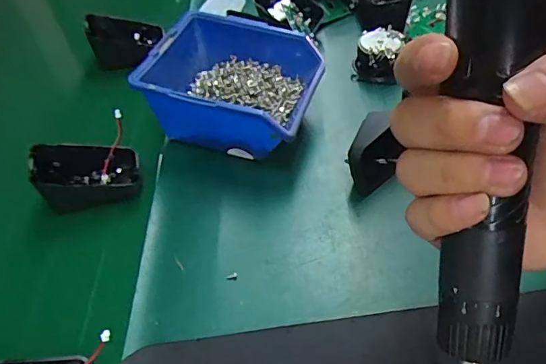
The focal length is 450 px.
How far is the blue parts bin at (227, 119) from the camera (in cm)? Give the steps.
Edges: (133, 69), (307, 108)
Physical span ≈ 14.7 cm
Span in pixels = √((307 − 133)² + (108 − 69)²) = 178 px
Distance from the camera = focal length × physical span ÷ span in pixels = 450 × 14.7 ÷ 178 = 37.2 cm
